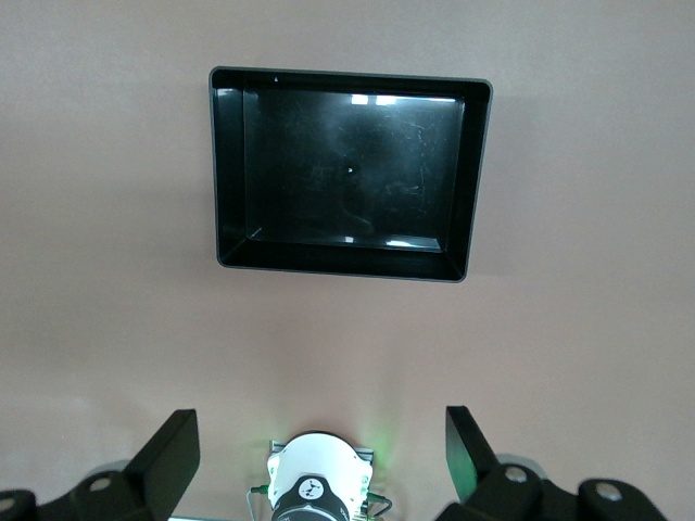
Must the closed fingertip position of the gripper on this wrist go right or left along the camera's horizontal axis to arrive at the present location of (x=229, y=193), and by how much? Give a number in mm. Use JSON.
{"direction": "left", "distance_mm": 149}

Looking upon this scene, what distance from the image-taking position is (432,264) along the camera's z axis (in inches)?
22.71

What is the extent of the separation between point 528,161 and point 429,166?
0.135m

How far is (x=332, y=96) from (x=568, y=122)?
316 mm

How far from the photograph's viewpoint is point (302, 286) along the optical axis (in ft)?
2.158

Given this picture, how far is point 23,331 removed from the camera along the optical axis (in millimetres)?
719

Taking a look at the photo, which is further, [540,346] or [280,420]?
[280,420]

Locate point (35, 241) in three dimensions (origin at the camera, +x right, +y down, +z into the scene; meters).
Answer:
(-0.502, -0.033, 0.663)

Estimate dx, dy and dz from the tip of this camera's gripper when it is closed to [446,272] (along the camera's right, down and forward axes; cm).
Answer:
(13.6, -4.6, 38.3)

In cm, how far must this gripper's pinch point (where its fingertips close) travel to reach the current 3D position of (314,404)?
59.1

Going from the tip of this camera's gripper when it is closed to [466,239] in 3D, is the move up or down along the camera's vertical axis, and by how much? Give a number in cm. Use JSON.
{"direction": "up", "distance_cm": 8.9}

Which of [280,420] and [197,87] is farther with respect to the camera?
[280,420]

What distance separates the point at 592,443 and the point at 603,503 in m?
0.758

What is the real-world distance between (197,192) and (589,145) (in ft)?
1.822

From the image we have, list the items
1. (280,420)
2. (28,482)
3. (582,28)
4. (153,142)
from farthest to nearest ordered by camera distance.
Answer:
1. (28,482)
2. (280,420)
3. (153,142)
4. (582,28)

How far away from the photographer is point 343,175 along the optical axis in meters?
0.599

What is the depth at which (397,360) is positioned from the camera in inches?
27.01

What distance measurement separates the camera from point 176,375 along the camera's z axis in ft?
2.375

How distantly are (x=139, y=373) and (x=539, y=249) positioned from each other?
689 mm

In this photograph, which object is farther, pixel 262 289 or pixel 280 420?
pixel 280 420

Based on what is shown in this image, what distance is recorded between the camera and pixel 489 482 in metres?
0.102

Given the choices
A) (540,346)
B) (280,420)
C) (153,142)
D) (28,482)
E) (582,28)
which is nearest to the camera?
(582,28)

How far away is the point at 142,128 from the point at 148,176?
2.67 inches

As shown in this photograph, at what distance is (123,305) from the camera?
689 millimetres

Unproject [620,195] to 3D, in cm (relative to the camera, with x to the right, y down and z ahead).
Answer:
(37.6, -9.2, 57.9)

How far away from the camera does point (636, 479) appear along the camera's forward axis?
724 millimetres

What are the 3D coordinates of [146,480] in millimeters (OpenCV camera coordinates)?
(-55, 59, 113)
